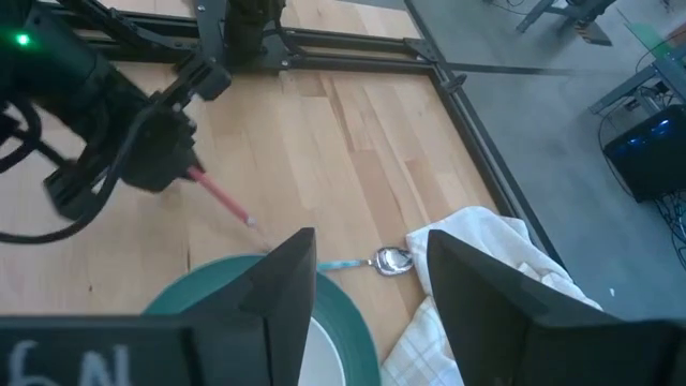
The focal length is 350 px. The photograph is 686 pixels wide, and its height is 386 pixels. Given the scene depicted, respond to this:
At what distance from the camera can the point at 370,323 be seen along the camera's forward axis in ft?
1.343

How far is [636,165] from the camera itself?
2.460 m

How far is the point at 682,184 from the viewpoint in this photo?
2.231 meters

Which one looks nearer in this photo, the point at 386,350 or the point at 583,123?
the point at 386,350

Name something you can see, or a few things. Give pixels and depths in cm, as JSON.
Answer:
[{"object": "small metal spoon", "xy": [391, 261], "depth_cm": 45.0}, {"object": "red-handled fork", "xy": [220, 198], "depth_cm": 37.8}]

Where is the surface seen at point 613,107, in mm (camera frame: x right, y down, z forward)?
(2363, -732, 2991)

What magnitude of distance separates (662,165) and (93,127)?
313.1 cm

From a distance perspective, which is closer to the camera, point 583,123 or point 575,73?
point 583,123

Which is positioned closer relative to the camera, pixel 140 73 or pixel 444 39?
pixel 140 73

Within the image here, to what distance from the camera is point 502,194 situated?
585 mm

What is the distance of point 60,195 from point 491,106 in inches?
96.57

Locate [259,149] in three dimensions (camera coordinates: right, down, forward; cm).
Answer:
(-10.9, -5.7, 46.8)

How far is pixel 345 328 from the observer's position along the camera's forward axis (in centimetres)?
37.2

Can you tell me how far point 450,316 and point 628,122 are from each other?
3.793 m

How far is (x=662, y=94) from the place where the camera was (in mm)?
2791

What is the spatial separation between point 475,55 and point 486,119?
689mm

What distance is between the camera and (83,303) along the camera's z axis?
12.44 inches

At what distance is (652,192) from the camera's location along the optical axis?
2369 mm
